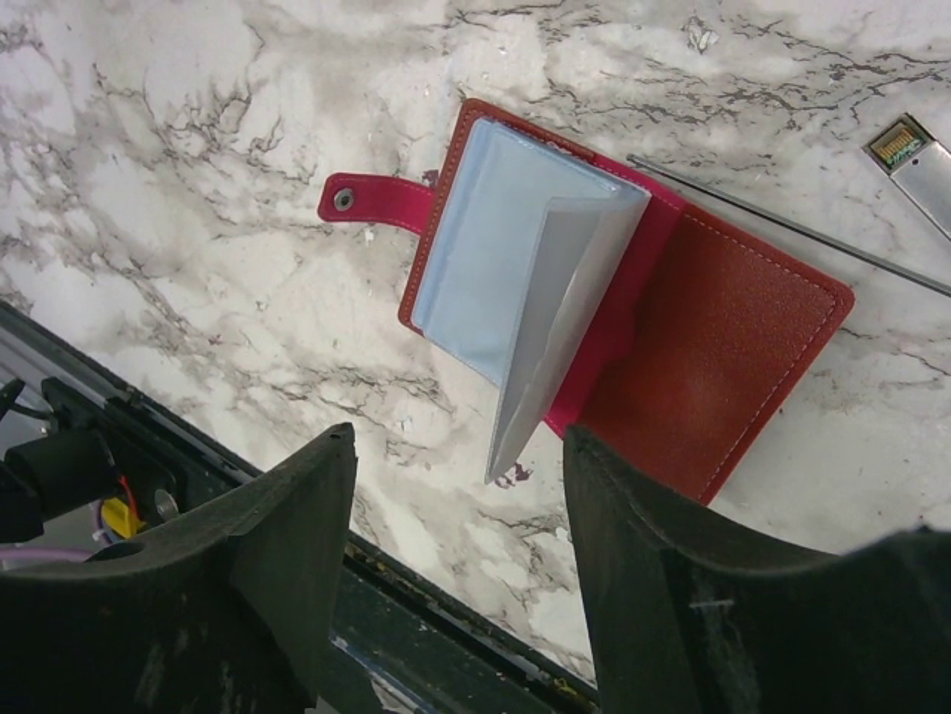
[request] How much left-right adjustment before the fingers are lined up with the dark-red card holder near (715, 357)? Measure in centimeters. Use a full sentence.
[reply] Measured sideways from the fingers, the position of the dark-red card holder near (715, 357) is 8.7 centimeters to the right.
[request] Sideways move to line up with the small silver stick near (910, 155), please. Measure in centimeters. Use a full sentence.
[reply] Lining my fingers up with the small silver stick near (910, 155) takes a sideways move of 12.5 centimeters to the right.
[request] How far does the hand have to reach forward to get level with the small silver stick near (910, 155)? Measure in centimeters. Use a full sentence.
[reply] In the gripper's forward direction, the gap from the tips to the small silver stick near (910, 155) measures 6.4 centimeters.
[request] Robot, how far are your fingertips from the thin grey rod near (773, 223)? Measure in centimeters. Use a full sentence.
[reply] The straight-line distance between the gripper tips and the thin grey rod near (773, 223) is 12.5 centimeters.
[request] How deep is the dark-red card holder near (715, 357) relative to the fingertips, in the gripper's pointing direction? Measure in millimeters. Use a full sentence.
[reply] The gripper's remaining advance to be level with the dark-red card holder near (715, 357) is 48 millimeters.
